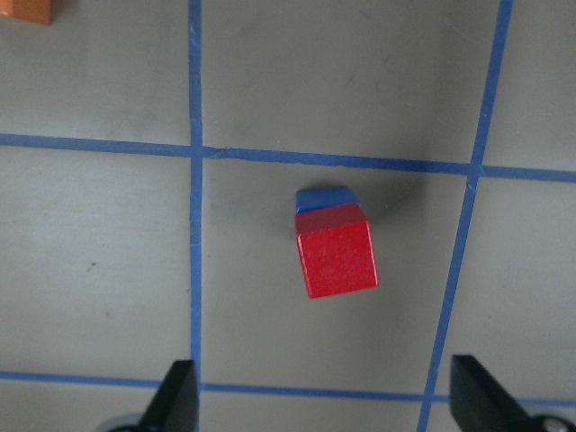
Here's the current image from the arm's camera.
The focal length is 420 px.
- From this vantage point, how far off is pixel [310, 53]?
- 331 millimeters
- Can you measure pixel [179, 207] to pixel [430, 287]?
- 242 millimeters
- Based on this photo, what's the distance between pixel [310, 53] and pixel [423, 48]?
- 89 millimeters
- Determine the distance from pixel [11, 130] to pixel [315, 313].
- 310 millimeters
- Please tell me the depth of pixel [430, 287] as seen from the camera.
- 392 millimeters
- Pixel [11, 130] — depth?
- 347 millimeters
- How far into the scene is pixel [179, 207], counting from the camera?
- 368 millimeters
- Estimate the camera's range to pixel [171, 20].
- 323 millimeters
